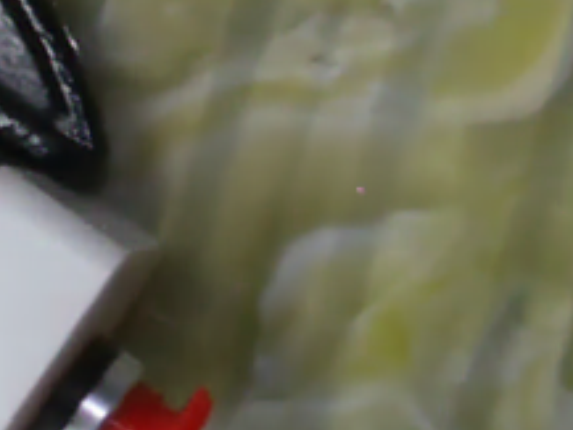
Question: Depth reading at the spot at pixel column 352, row 35?
Answer: Maybe 29.3 centimetres.

Question: Between the spot at pixel column 252, row 291 and the spot at pixel column 120, row 217, how far is it?
Answer: They're about 3.9 centimetres apart.

Question: Does the spot at pixel column 252, row 291 lie beyond 38 centimetres of the camera? Reply YES or NO.
Answer: NO

Question: Tell me the distance from the viewpoint to the spot at pixel column 120, row 217.
Answer: Maybe 27.9 centimetres.

Question: camera distance: the spot at pixel column 99, row 233 less than the spot at pixel column 291, row 428? Reply YES or NO.
Answer: YES

Question: Let me know the depth of the spot at pixel column 215, row 130.
Answer: Somewhere near 29.4 centimetres.

Question: Find the distance between the spot at pixel column 304, row 362 and the camera.
Answer: 29.5 centimetres from the camera.

